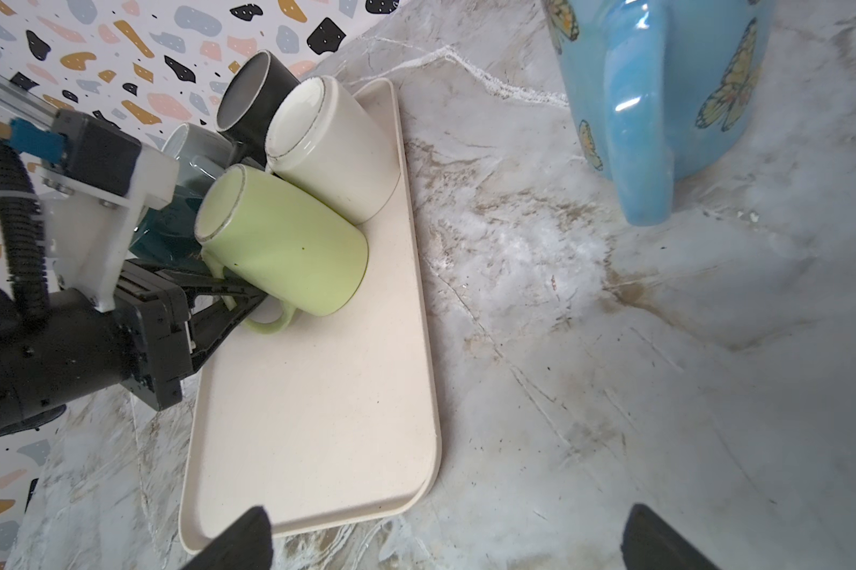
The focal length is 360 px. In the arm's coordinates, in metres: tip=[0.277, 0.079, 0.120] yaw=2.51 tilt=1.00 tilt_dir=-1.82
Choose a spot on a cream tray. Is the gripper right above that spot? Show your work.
Cream tray: pixel (320, 423)
Going straight down, the gripper lands at: (559, 514)
Offset right in the picture ≈ -0.176 m
Offset up in the picture ≈ 0.055 m
Picture right, in the arm's axes = (cos(yaw), sin(yaw)) = (cos(2.51), sin(2.51)) = (-0.807, 0.590)
Picture up, in the arm's axes = (-sin(yaw), cos(yaw)) = (-0.590, -0.807)
Move = offset right × picture right + offset up × picture up = -0.176 × (-0.807, 0.590) + 0.055 × (-0.590, -0.807) = (0.110, -0.148) m
Goal = tip + move = (0.277, 0.079) + (0.110, -0.148) = (0.387, -0.069) m
Distance to move = √(0.110² + (-0.148)²) = 0.184 m
Lined up (within 0.02 m)? 0.184 ≥ 0.02, so no
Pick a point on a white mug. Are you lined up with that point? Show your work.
White mug: pixel (331, 150)
Going straight down, the gripper lands at: (559, 514)
Offset right in the picture ≈ -0.121 m
Offset up in the picture ≈ 0.224 m
Picture right, in the arm's axes = (cos(yaw), sin(yaw)) = (cos(2.51), sin(2.51)) = (-0.807, 0.590)
Picture up, in the arm's axes = (-sin(yaw), cos(yaw)) = (-0.590, -0.807)
Move = offset right × picture right + offset up × picture up = -0.121 × (-0.807, 0.590) + 0.224 × (-0.590, -0.807) = (-0.035, -0.252) m
Goal = tip + move = (0.277, 0.079) + (-0.035, -0.252) = (0.242, -0.173) m
Distance to move = √((-0.035)² + (-0.252)²) = 0.254 m
Lined up (within 0.02 m)? 0.254 ≥ 0.02, so no
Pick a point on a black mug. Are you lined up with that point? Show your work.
Black mug: pixel (254, 95)
Going straight down, the gripper lands at: (559, 514)
Offset right in the picture ≈ -0.185 m
Offset up in the picture ≈ 0.286 m
Picture right, in the arm's axes = (cos(yaw), sin(yaw)) = (cos(2.51), sin(2.51)) = (-0.807, 0.590)
Picture up, in the arm's axes = (-sin(yaw), cos(yaw)) = (-0.590, -0.807)
Move = offset right × picture right + offset up × picture up = -0.185 × (-0.807, 0.590) + 0.286 × (-0.590, -0.807) = (-0.019, -0.340) m
Goal = tip + move = (0.277, 0.079) + (-0.019, -0.340) = (0.258, -0.261) m
Distance to move = √((-0.019)² + (-0.340)²) = 0.341 m
Lined up (within 0.02 m)? 0.341 ≥ 0.02, so no
